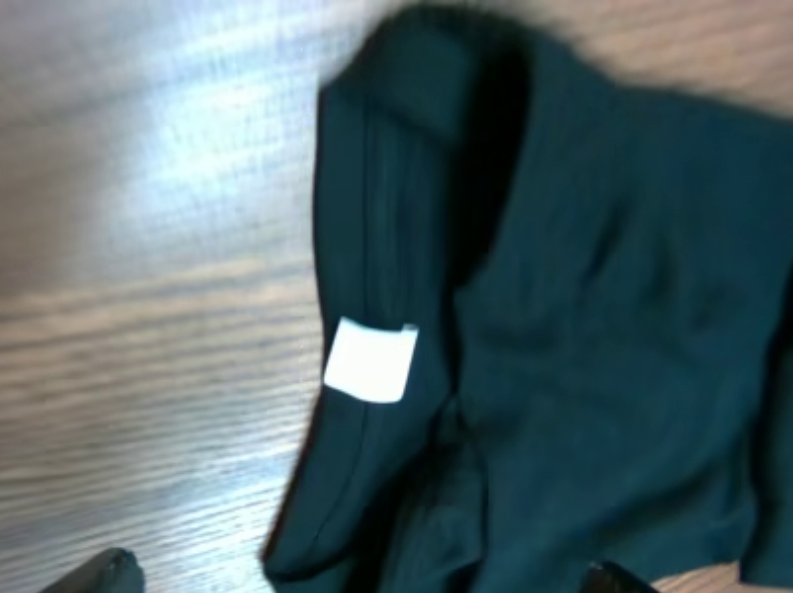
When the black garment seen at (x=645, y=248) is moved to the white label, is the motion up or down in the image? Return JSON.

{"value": "down"}

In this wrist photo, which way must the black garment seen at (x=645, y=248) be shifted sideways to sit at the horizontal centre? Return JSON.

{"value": "left"}

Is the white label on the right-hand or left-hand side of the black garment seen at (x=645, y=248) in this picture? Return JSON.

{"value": "left"}

